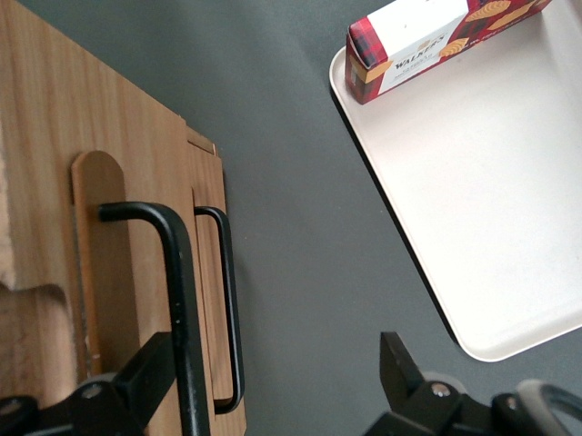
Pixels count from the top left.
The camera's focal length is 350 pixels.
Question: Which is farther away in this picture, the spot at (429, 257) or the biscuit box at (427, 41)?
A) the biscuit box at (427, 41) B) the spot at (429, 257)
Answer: B

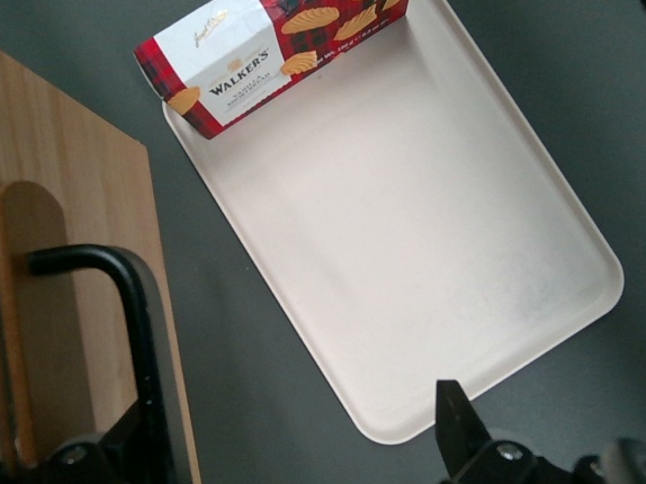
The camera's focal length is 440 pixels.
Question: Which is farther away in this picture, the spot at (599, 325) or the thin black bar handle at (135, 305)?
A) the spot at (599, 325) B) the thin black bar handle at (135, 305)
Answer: A

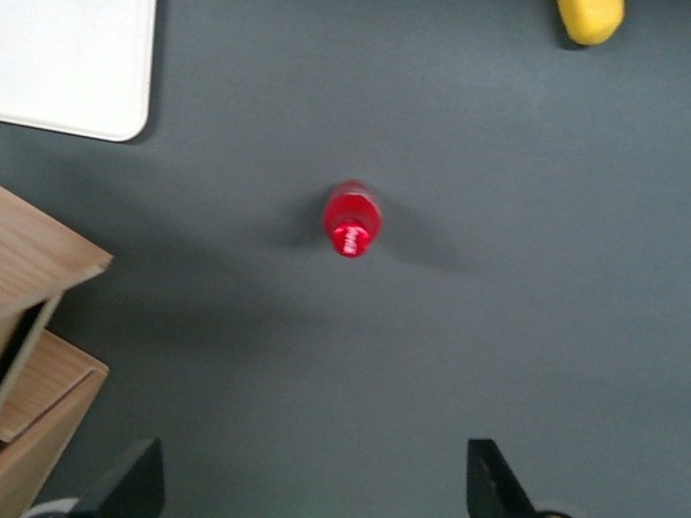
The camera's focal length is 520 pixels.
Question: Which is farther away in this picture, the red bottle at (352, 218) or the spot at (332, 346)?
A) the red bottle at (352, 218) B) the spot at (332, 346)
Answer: B

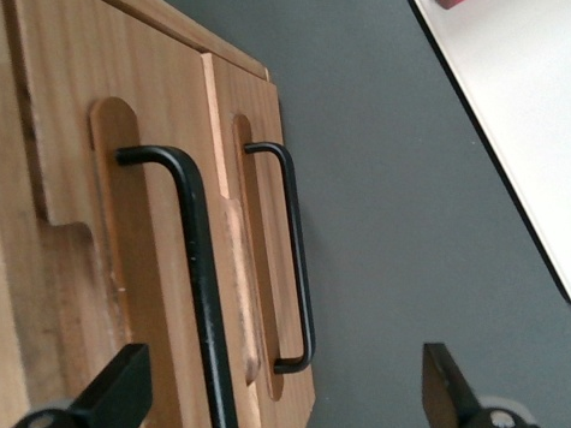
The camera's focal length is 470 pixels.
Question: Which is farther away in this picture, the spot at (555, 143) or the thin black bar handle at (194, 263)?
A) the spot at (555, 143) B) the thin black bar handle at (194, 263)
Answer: A

